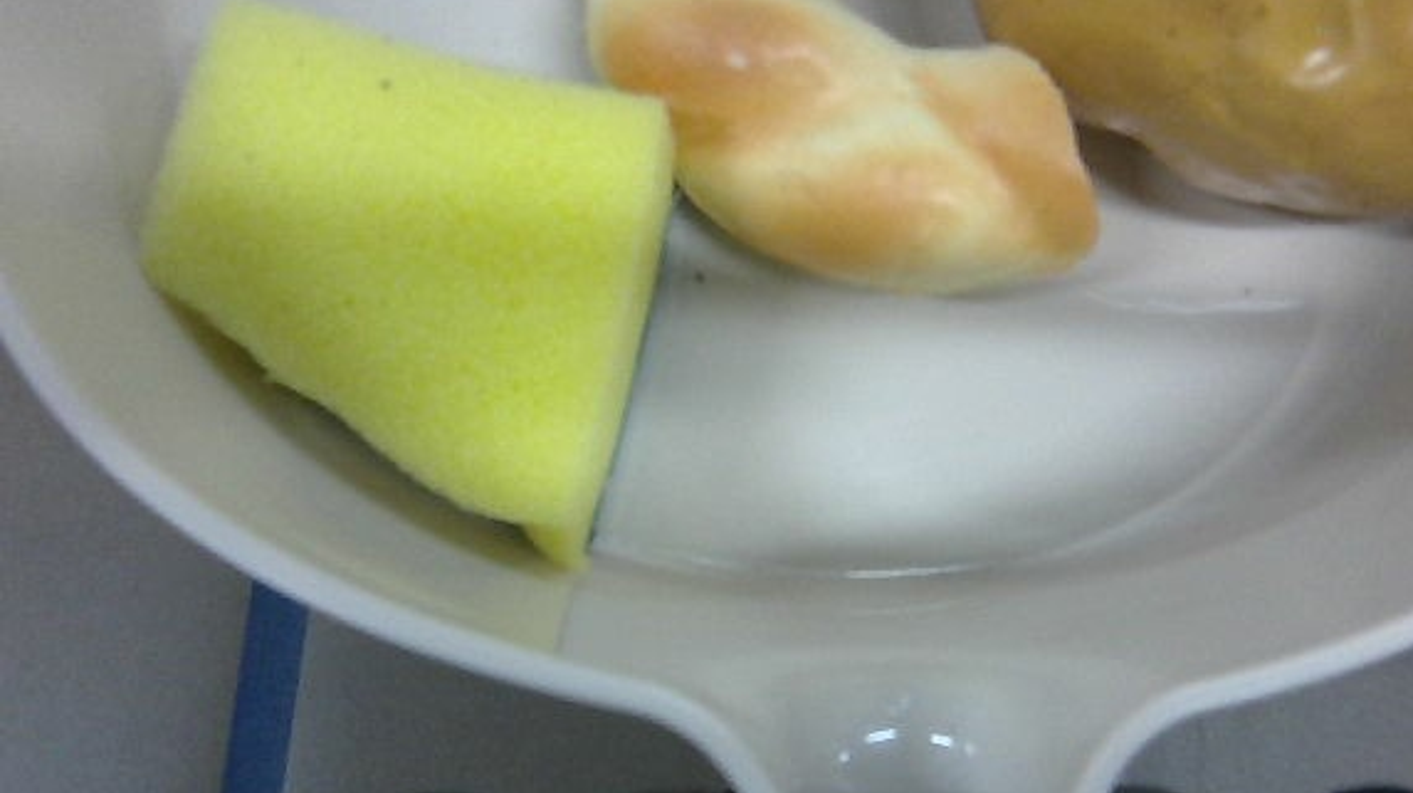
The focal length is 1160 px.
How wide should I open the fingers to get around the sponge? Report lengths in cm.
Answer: Approximately 6.1 cm.
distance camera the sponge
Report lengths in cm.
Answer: Around 14.1 cm.
